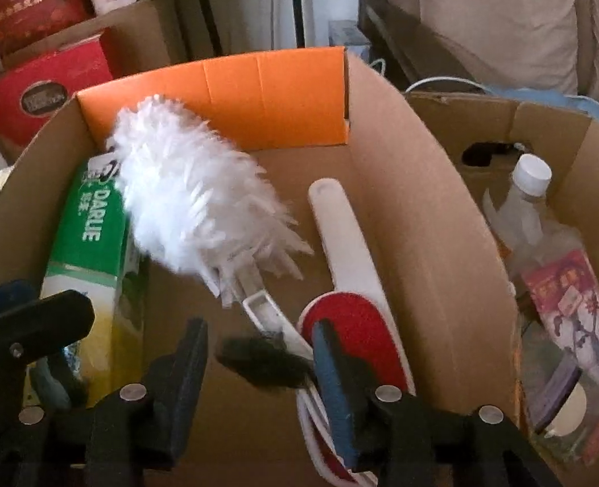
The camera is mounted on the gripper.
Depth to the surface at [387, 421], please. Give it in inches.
2.8 in

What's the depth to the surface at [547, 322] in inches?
9.7 in

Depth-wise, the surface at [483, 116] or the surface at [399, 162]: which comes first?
the surface at [399, 162]

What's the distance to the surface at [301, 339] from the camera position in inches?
6.5 in

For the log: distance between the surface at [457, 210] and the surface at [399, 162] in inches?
2.6 in

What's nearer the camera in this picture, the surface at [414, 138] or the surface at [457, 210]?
the surface at [457, 210]

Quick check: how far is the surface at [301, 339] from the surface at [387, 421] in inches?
3.8 in

